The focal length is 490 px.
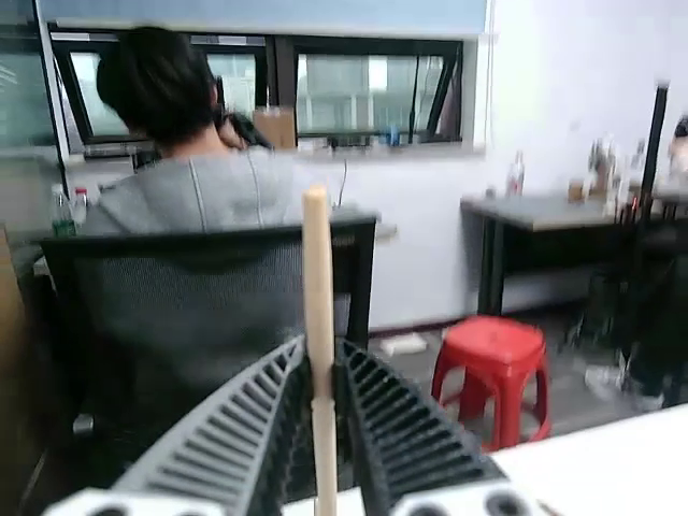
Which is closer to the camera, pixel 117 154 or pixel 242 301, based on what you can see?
pixel 242 301

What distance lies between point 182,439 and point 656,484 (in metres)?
0.525

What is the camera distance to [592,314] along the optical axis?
2298 mm

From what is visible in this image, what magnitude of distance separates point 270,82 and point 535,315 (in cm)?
176.9

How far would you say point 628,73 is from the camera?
2451 mm

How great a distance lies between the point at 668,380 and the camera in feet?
6.068

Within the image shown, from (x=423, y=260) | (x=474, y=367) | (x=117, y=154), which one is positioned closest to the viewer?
(x=474, y=367)

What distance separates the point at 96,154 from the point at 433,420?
2008 mm

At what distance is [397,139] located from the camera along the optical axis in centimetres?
227.2

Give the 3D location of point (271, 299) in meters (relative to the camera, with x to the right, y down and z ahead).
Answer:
(-0.093, 0.071, 0.737)

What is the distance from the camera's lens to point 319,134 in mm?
2218

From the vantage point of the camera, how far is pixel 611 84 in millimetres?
2439

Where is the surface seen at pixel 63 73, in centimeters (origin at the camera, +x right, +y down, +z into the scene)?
(-95.4, -63.3, 173.7)

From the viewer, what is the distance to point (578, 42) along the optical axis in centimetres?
233.2

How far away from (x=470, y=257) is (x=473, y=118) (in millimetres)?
687

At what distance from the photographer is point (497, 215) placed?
2.084 metres

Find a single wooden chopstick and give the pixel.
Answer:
[315,270]

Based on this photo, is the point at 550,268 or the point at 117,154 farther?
the point at 550,268
